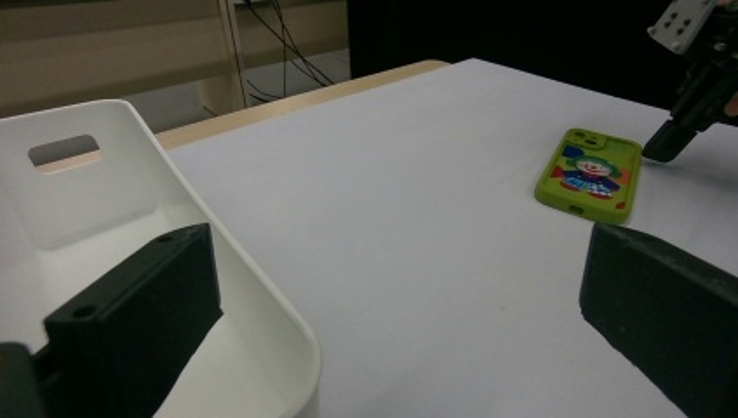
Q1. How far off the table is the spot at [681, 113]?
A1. ~0.061 m

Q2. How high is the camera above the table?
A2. ~0.195 m

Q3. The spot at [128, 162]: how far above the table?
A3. ~0.048 m

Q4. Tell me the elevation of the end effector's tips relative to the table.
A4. ~0.121 m

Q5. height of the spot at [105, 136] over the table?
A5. ~0.070 m

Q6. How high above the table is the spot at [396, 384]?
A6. ~0.000 m

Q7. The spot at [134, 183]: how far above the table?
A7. ~0.030 m

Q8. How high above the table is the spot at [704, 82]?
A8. ~0.091 m

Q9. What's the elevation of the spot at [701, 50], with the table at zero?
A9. ~0.120 m

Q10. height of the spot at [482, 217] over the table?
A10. ~0.000 m

